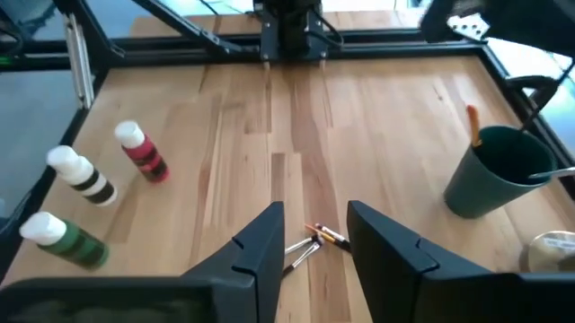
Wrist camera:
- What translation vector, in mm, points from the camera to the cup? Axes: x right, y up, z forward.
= (202, -20, 297)
